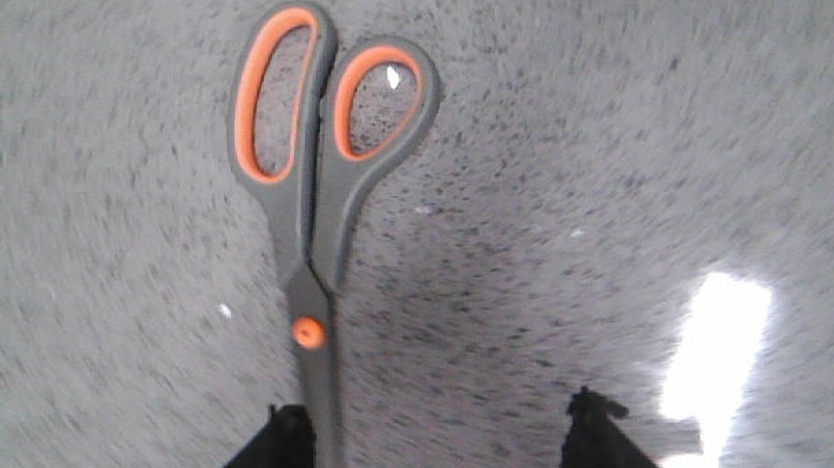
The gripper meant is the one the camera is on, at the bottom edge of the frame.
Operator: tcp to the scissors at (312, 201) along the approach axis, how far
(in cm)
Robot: 14.4
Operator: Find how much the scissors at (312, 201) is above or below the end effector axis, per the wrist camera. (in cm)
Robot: up 0.6
